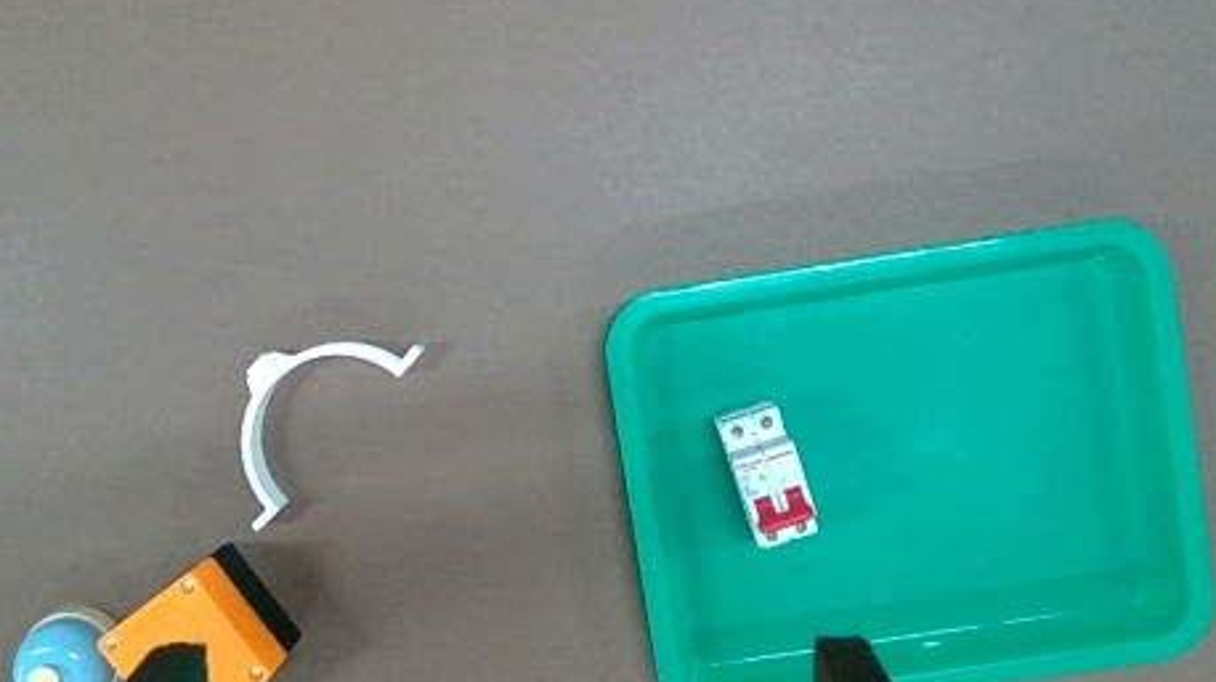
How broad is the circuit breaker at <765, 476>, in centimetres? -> I'd say 3.9 cm.
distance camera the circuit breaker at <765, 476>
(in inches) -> Estimated at 22.9 in.
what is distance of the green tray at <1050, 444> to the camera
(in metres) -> The green tray at <1050, 444> sits about 0.624 m away.
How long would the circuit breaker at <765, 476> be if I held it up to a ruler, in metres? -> It's about 0.077 m long.
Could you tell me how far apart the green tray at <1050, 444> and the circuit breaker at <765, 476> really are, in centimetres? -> 18.8 cm
